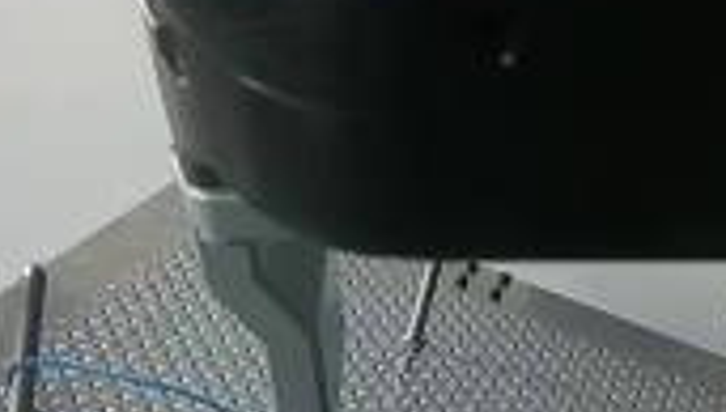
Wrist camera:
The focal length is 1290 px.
The spot at pixel x=44, y=133 is how far from the camera?
=> Around 177.3 cm.
Depth ordering question: the spot at pixel x=112, y=295 in front of the spot at pixel x=689, y=282 relative to the camera? Reply YES or NO.
=> YES.
Looking at this photo, is the spot at pixel x=159, y=116 farther from the camera than the spot at pixel x=180, y=337? Reply YES or NO.
=> YES.
